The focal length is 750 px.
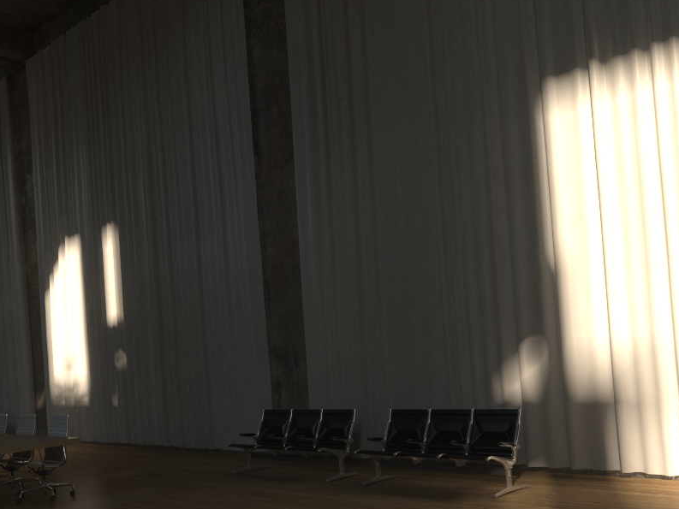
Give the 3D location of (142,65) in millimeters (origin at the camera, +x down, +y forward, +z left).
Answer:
(-3435, 14415, 3602)

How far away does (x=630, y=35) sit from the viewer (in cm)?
790

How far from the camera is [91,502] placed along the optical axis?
343 inches

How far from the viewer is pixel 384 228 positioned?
10.2 m

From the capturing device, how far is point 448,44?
31.5ft

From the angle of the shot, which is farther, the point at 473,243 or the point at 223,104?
the point at 223,104

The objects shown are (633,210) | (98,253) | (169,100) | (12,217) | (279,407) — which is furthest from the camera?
(12,217)

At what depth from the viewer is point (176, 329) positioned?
13507 mm

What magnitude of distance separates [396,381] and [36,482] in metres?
5.40

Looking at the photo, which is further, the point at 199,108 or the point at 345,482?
the point at 199,108

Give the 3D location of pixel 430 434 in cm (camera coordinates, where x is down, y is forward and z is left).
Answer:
(205, 840, -104)

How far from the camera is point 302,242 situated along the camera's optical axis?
11.2 metres

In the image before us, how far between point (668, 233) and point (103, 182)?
37.2ft

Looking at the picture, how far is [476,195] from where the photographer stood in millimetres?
9107

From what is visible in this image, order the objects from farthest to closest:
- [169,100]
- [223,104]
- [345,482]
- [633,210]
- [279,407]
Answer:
[169,100] > [223,104] > [279,407] > [345,482] > [633,210]

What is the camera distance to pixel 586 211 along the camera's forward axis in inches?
320

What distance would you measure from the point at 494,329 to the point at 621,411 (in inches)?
71.1

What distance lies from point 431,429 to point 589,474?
182cm

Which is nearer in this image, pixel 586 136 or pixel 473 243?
pixel 586 136

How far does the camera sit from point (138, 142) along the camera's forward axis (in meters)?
14.5

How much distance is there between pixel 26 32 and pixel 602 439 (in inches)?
624

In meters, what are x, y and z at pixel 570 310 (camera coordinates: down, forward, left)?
(0.61, 8.16, -2.54)

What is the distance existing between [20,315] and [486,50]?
13293mm
